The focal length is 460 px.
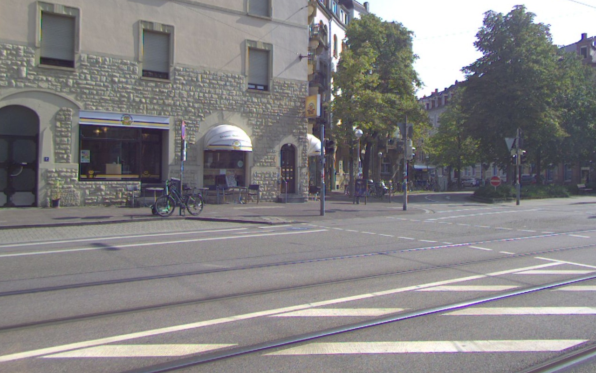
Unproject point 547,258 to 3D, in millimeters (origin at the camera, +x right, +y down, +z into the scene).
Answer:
(4167, 1146, 8024)

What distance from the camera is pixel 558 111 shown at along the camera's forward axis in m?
35.1

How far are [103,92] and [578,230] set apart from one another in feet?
54.1

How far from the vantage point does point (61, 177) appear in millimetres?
16837

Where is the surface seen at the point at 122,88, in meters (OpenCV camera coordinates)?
(-7.12, -3.78, 18.03)

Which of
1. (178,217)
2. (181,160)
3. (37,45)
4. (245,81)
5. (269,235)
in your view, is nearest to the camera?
(269,235)

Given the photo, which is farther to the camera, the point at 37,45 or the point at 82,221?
the point at 37,45

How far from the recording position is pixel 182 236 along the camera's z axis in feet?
36.0

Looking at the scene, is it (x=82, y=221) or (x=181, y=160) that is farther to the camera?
(x=181, y=160)

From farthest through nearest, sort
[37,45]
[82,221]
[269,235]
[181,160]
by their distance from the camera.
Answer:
[181,160]
[37,45]
[82,221]
[269,235]

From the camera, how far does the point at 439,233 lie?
38.2 ft

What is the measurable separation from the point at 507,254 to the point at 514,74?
28292mm

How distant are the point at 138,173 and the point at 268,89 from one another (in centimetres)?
719

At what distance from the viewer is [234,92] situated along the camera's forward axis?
824 inches

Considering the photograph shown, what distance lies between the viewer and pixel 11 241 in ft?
34.1

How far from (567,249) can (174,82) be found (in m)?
15.5

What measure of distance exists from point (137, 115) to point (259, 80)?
633 cm

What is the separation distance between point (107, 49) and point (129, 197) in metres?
5.77

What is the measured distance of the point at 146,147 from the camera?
24.0 m

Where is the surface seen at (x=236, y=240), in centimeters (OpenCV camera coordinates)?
(-139, 114, 1022)

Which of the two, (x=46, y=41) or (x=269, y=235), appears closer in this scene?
(x=269, y=235)

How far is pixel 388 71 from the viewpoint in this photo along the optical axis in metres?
38.3

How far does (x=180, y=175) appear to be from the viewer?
63.9 ft
